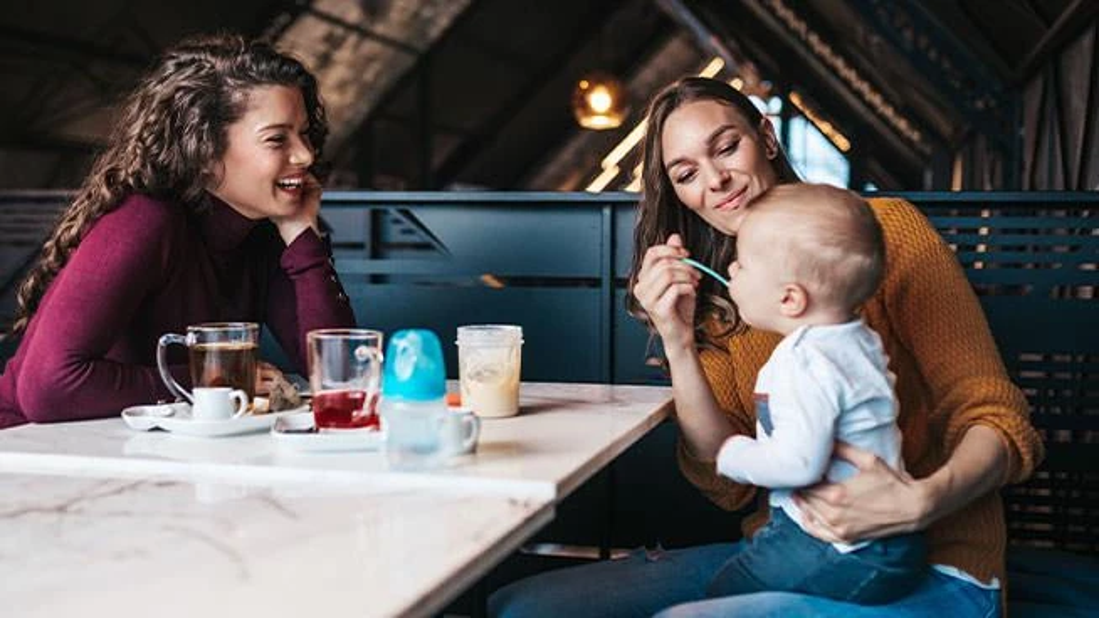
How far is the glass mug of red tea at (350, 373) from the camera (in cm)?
145.7
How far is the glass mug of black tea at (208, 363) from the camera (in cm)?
162.2
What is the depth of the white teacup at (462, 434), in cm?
131.9
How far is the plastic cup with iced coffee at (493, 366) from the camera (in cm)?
167.7
